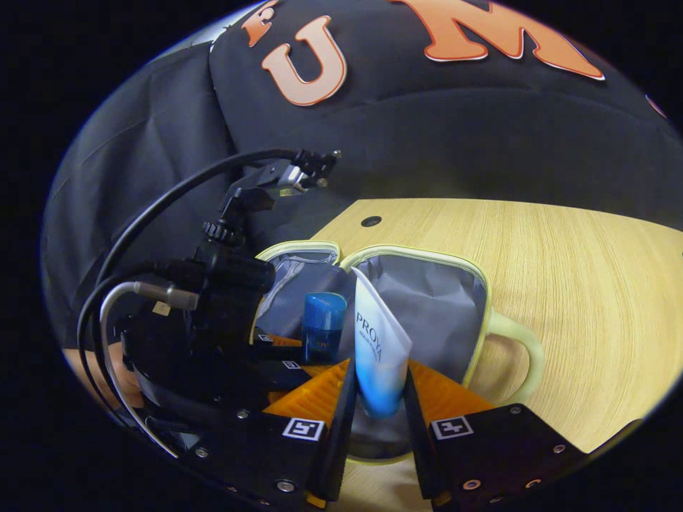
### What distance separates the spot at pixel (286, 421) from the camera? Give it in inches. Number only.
2.5

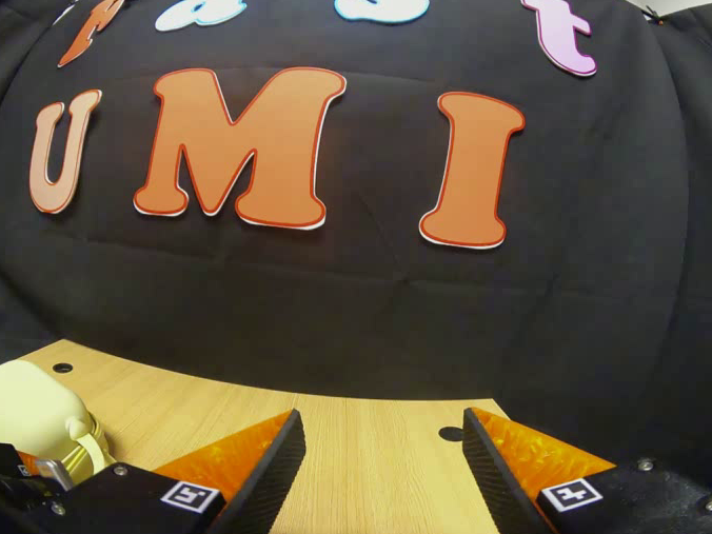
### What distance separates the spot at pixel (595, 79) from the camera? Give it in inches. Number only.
18.5

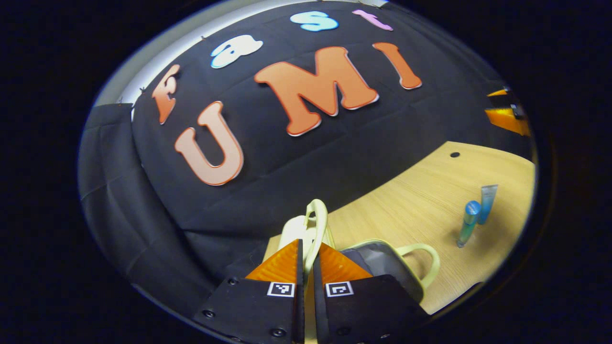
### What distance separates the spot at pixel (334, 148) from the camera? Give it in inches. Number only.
21.6

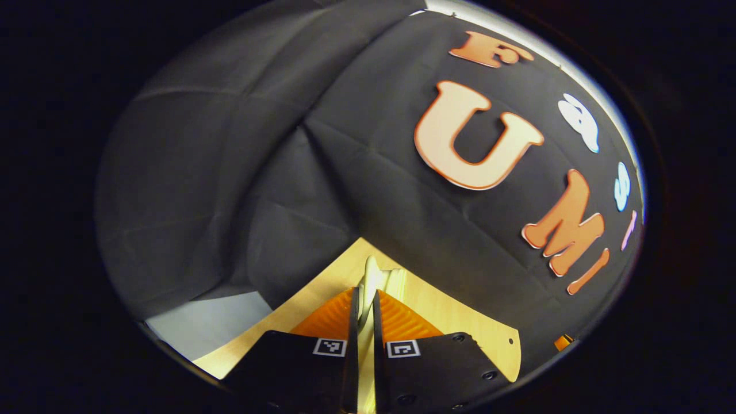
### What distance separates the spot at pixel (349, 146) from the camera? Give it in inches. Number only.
21.5

